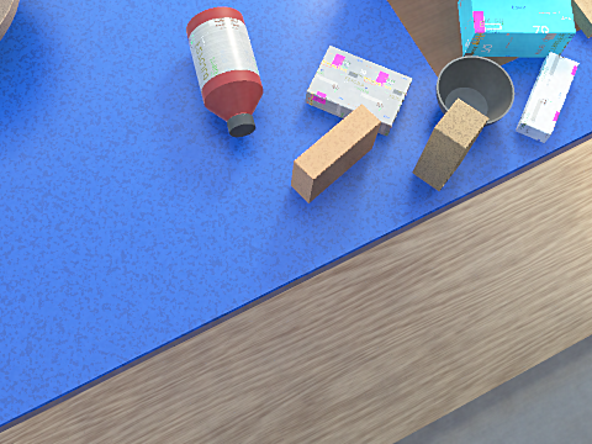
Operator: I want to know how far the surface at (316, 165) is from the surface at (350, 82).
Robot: about 0.138 metres
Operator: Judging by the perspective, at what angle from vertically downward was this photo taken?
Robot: about 20°
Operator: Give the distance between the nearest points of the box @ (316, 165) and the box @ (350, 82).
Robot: about 0.011 metres
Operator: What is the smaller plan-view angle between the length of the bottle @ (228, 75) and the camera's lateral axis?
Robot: about 75°
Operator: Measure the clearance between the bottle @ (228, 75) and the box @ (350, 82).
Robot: about 0.050 metres
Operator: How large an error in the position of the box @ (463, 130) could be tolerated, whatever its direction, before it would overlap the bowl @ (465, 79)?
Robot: about 0.022 metres
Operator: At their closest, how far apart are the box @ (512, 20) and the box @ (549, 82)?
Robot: about 0.005 metres
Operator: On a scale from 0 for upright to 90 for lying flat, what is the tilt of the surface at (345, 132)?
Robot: about 90°
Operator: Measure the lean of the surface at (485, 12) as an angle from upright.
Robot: about 90°
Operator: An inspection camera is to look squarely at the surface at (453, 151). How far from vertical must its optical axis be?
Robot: about 90°
